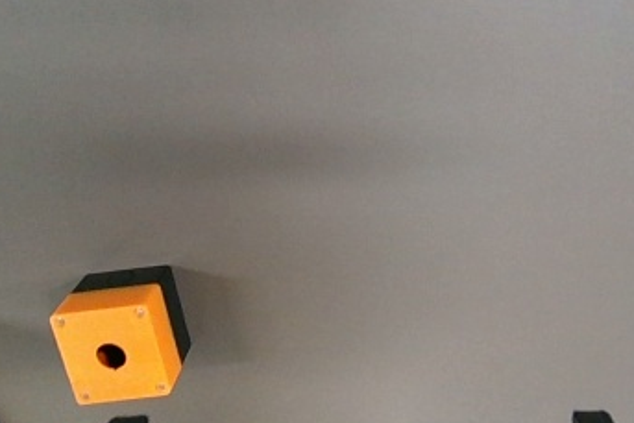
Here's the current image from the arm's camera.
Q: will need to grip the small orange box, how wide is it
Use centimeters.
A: From the image, the width of the small orange box is estimated at 9.4 cm.
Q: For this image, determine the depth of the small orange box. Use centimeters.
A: The distance from the camera to the small orange box is 51.3 cm.
